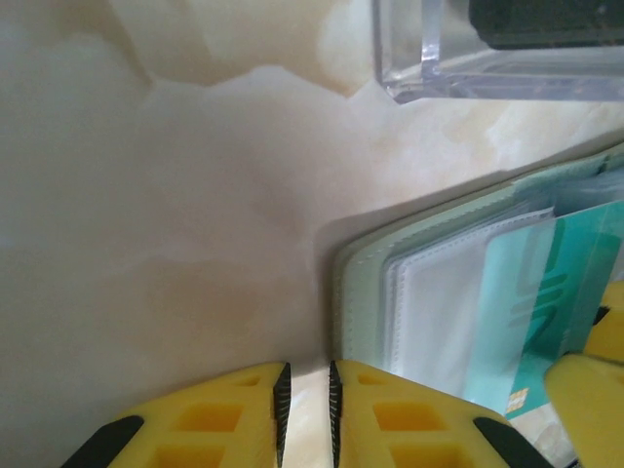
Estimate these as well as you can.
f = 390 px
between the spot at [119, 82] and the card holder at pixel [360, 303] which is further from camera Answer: The card holder at pixel [360, 303]
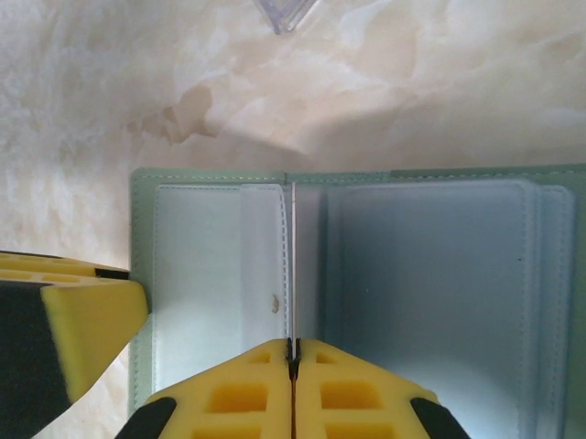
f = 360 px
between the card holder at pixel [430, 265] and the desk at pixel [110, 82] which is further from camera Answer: The desk
